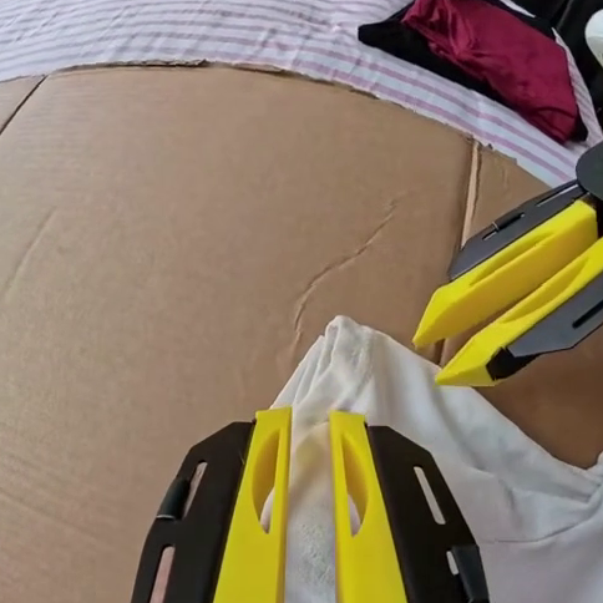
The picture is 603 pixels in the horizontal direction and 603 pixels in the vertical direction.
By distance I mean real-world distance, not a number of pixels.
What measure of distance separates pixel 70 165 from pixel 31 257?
0.407ft

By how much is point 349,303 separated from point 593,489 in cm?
30.7

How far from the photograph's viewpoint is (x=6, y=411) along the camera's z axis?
258 mm

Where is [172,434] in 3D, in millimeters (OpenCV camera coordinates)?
(-108, 104, 264)

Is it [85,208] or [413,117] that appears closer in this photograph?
[85,208]

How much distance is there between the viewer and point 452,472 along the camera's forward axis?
240 mm

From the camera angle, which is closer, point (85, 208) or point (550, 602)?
point (550, 602)

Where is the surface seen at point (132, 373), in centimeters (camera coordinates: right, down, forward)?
(-14.7, 5.5, 28.1)

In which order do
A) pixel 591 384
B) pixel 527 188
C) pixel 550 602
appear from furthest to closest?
1. pixel 527 188
2. pixel 591 384
3. pixel 550 602

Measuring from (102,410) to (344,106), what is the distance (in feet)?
1.389

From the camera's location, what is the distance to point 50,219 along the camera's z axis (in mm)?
337

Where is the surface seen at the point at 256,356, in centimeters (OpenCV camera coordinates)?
(-3.9, 4.6, 29.3)

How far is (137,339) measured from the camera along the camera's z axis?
293 mm

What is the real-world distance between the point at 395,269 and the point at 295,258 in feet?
0.309

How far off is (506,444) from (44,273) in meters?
0.471

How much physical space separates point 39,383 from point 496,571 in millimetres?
451

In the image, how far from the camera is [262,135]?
38.6cm

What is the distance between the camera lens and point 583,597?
8.04 inches

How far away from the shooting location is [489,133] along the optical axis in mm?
473

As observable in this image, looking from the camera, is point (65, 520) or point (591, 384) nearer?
point (65, 520)

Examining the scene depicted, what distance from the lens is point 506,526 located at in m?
0.222

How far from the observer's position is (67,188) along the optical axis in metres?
0.353

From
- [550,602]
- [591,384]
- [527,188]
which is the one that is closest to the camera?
[550,602]
